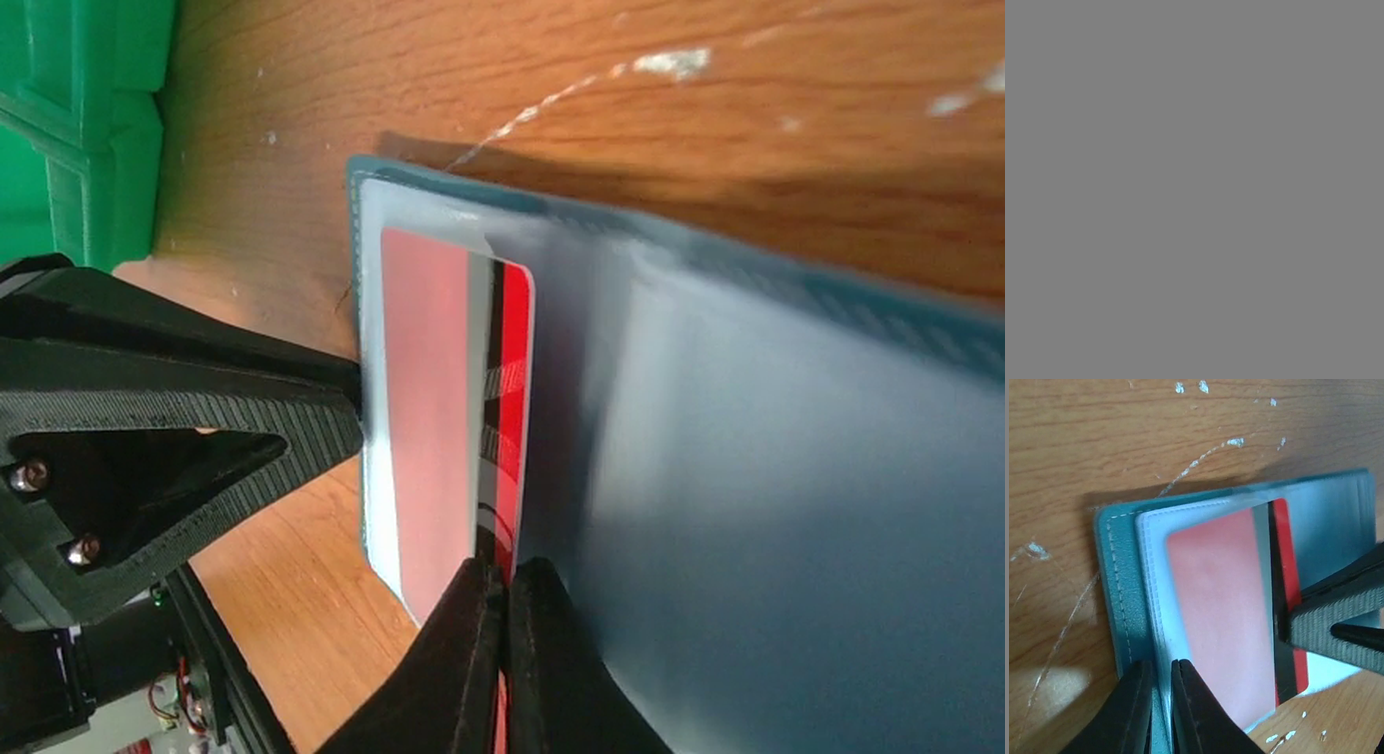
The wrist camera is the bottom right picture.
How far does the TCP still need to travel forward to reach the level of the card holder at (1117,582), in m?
0.007 m

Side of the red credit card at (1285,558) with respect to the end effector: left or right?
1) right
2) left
1) right

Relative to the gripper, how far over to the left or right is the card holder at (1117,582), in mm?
Left: 12 mm

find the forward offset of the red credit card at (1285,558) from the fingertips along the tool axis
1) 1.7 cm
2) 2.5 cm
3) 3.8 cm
3) 3.8 cm

